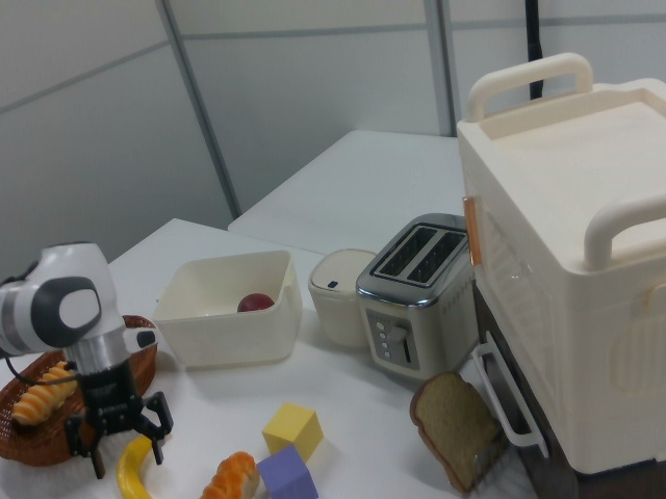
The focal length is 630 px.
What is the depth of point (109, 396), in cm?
89.3
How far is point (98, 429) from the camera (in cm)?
91.7
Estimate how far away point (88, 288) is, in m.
0.83
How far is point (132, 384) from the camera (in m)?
0.92
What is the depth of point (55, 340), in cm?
78.7
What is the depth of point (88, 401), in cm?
89.6
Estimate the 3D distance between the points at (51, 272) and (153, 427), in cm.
28.9
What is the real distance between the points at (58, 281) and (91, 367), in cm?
14.1
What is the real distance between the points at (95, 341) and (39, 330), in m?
0.11
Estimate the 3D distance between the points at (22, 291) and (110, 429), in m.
0.26
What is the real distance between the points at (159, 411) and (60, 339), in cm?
20.5
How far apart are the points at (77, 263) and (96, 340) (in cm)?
11.0
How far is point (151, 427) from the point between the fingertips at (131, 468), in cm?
6.7
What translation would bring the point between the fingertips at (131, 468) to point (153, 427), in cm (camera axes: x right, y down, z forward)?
3.2, -6.0, 0.2
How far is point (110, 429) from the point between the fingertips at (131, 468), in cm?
7.3
